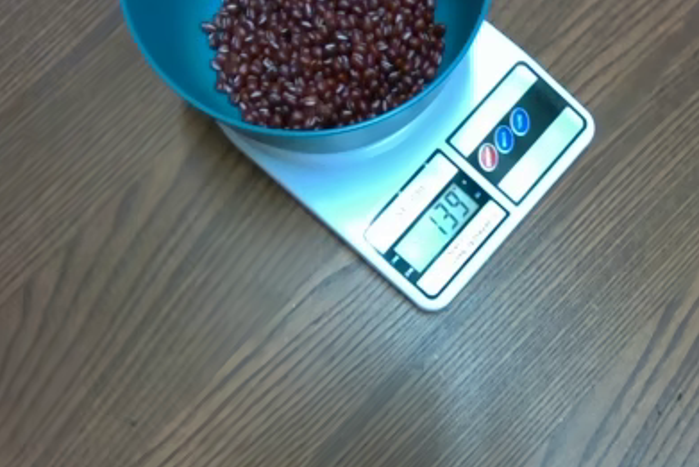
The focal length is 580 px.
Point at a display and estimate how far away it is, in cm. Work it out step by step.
Location: (453, 208)
Opposite edges: (406, 262), (466, 193)
Size in the image = sqrt((466 - 406)^2 + (262 - 193)^2) = 91 px
Real size: about 5.2 cm
Distance from the camera = focal length * real size / size in the image = 580 * 5.2 / 91 = 33.1 cm
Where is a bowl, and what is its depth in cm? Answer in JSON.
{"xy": [156, 29], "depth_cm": 26.6}
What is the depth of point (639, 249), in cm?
34.8
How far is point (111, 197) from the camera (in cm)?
34.5
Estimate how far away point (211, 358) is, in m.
0.334
